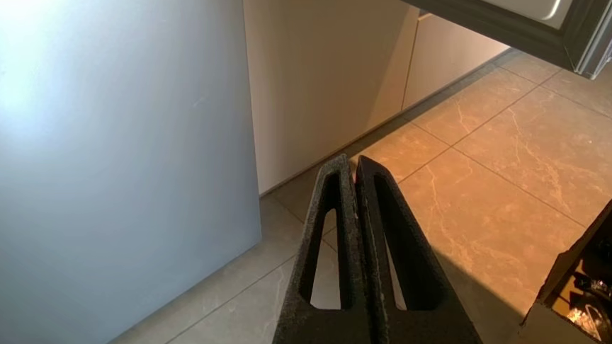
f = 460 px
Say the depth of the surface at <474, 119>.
That's 157.8 cm.
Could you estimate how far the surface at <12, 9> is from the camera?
Somewhere near 55.1 cm.
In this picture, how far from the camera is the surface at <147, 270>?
95.1 cm.
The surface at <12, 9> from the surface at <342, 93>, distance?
About 79.8 cm, straight-line.
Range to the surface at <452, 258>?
About 117.2 cm from the camera.
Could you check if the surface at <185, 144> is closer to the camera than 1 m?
yes
